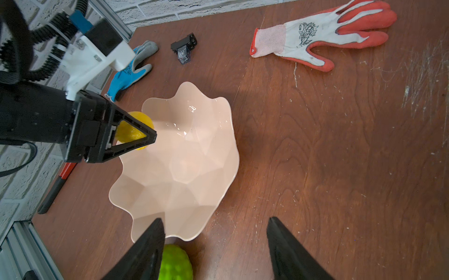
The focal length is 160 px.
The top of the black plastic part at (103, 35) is twenty-one centimetres above the table.
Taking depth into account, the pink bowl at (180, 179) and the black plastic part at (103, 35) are twenty-three centimetres apart.
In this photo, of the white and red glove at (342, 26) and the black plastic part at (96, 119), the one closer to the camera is the black plastic part.
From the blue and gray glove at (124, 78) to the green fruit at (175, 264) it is forty-nine centimetres.
